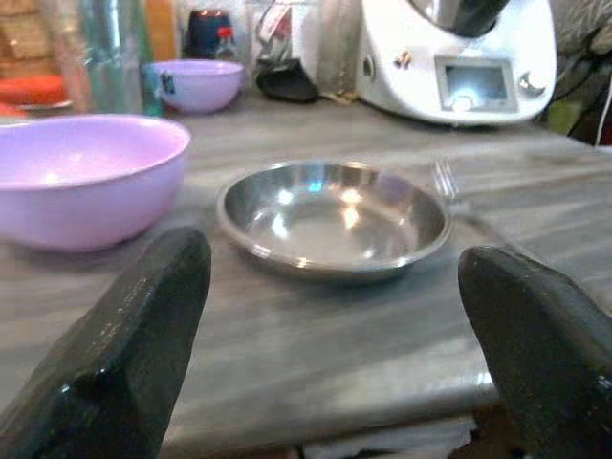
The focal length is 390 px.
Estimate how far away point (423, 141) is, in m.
0.515
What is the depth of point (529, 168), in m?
0.435
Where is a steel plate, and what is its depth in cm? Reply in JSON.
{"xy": [333, 218], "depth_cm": 29.8}
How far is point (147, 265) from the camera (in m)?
0.076
